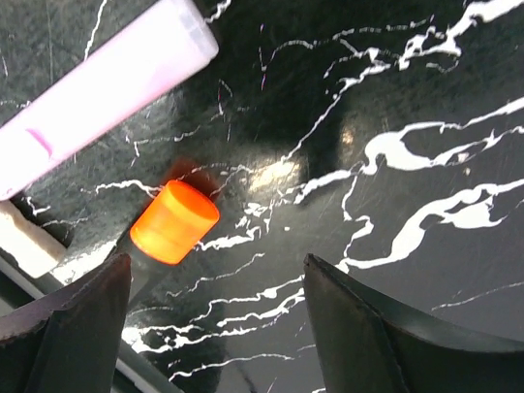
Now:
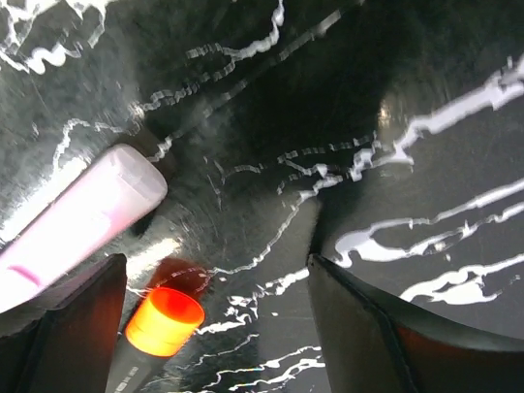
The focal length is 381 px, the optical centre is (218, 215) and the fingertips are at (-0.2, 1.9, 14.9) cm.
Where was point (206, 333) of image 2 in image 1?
[210, 249]
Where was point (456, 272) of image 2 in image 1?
[471, 189]
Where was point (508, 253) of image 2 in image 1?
[521, 171]
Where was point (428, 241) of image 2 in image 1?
[453, 149]
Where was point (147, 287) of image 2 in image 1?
[161, 185]
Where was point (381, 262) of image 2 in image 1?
[404, 171]
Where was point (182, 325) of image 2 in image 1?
[198, 220]
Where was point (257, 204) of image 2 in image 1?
[300, 87]
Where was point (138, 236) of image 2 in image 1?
[166, 116]
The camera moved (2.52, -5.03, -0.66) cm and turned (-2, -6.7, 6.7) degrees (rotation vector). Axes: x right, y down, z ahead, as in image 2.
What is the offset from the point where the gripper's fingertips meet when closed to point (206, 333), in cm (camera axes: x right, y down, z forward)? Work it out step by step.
In image 1: (210, 249)
Lens distortion: small
With the camera's turn undone = (210, 249) rotated by (2, 6.7, -6.7) degrees = (258, 234)
Disparity in y = 234 - 333 = -99 px
Pixels from centre = 234 - 215 = 19 px
Depth = (focal length * move down - pixels from centre * move ahead) / disparity = (381 * (-5.03) - 19 * (-0.66)) / (-99) = (-1916.43 - (-12.54)) / (-99) = -1903.89 / (-99) = 19.2 cm
Right of the camera = (x - centre x) * depth / focal length = (206 - 218) * 19.2 / 381 = -0.6 cm
Down from the camera = (y - centre y) * depth / focal length = (333 - 215) * 19.2 / 381 = 5.9 cm
From the fingertips = (right, down, depth) - fingertips = (-0.6, 5.9, 19.2) - (-0.2, 1.9, 14.9) = (-0.4, 4.0, 4.3) cm
Between the fingers? no
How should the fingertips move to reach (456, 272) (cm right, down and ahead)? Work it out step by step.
In image 1: (471, 189)
Lens distortion: small
With the camera's turn undone = (471, 189) rotated by (2, 6.7, -6.7) degrees = (536, 138)
Disparity in y = 138 - 272 = -134 px
Pixels from centre = 138 - 215 = -77 px
Depth = (focal length * move down - pixels from centre * move ahead) / disparity = (381 * (-5.03) - (-77) * (-0.66)) / (-134) = (-1916.43 - 50.82) / (-134) = -1967.25 / (-134) = 14.7 cm
Right of the camera = (x - centre x) * depth / focal length = (456 - 218) * 14.7 / 381 = 9.2 cm
Down from the camera = (y - centre y) * depth / focal length = (272 - 215) * 14.7 / 381 = 2.2 cm
From the fingertips = (right, down, depth) - fingertips = (9.2, 2.2, 14.7) - (-0.2, 1.9, 14.9) = (9.4, 0.3, -0.2) cm
Between the fingers? no
